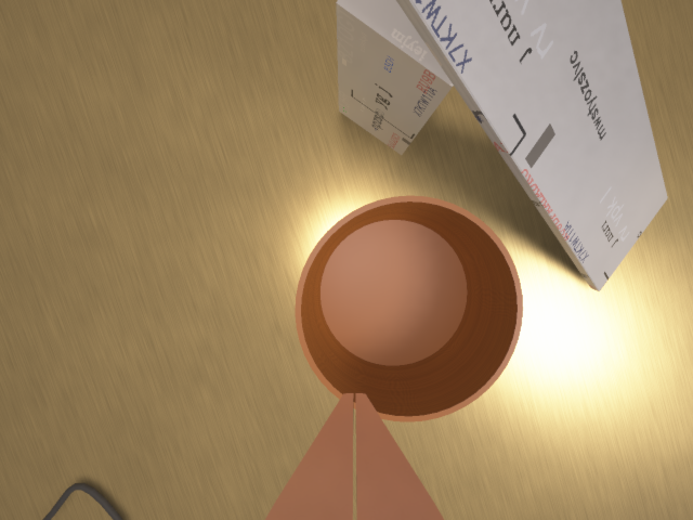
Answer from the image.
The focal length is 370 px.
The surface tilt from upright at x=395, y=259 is 90°.
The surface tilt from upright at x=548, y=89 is 54°.
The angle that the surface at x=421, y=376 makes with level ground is 80°.
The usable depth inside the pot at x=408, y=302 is 6.0cm.
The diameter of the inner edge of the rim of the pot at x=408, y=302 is 11.5cm.
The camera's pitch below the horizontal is 86°.
